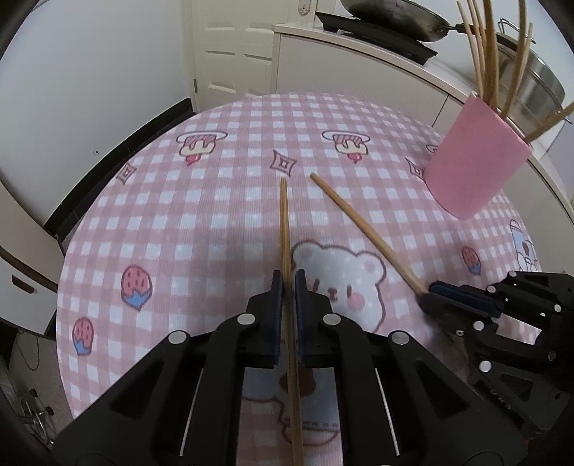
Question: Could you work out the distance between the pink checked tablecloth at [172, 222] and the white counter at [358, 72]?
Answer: 43.8 centimeters

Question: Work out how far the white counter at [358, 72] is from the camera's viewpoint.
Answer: 36.2 centimeters

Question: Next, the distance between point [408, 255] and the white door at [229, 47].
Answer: 131.5 centimeters

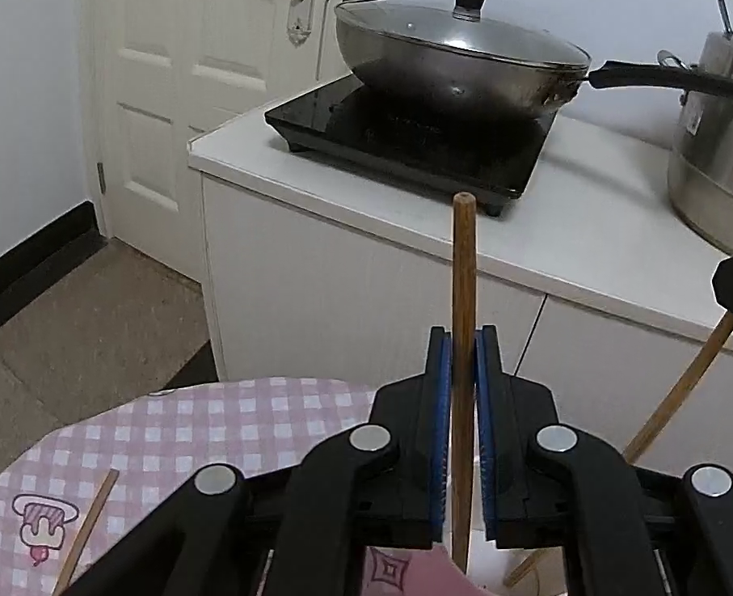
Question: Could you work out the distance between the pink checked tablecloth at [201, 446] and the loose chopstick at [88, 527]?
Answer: 10.5 centimeters

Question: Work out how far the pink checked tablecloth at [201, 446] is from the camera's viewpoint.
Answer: 32.7 centimeters

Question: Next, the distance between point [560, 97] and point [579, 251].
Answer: 17.5 centimeters

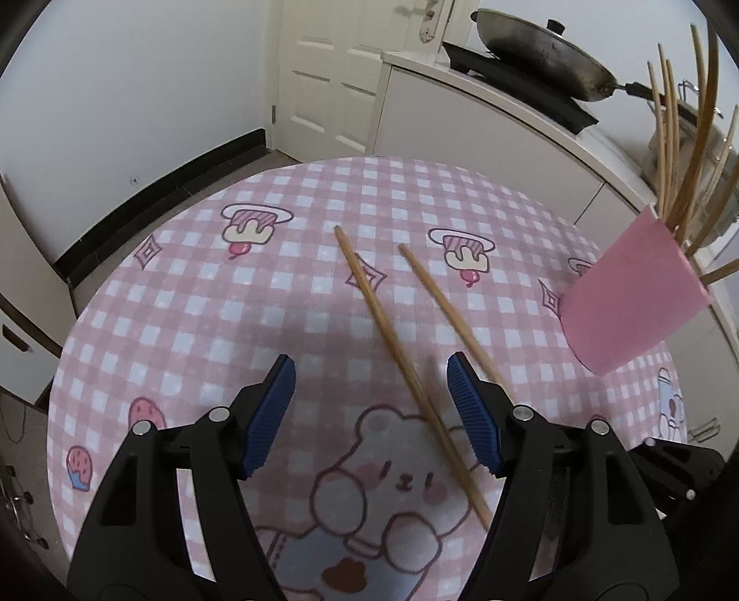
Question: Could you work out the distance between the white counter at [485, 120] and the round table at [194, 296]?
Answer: 42.2 centimeters

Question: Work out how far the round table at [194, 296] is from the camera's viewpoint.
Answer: 14.3 centimeters

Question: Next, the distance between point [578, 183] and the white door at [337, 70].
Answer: 104.2 centimeters

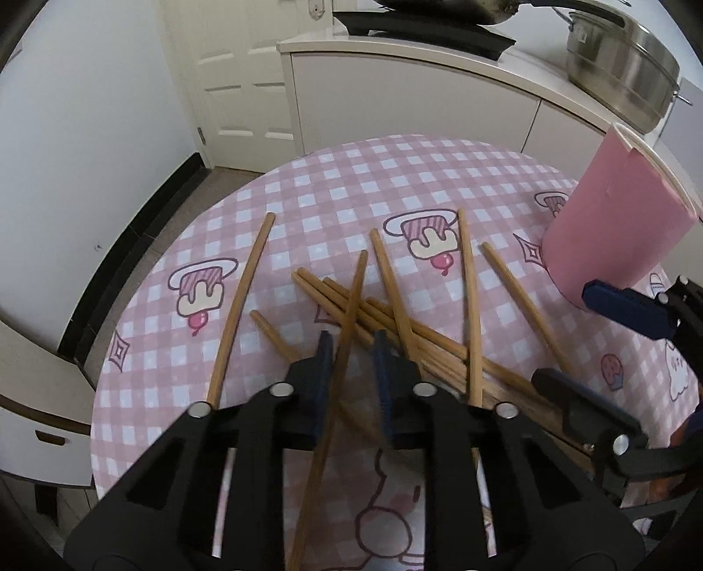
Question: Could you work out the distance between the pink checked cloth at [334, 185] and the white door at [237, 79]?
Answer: 109.6 centimeters

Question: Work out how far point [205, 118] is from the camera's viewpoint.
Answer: 107.9 centimeters

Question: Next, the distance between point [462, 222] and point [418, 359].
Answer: 10.0 centimeters

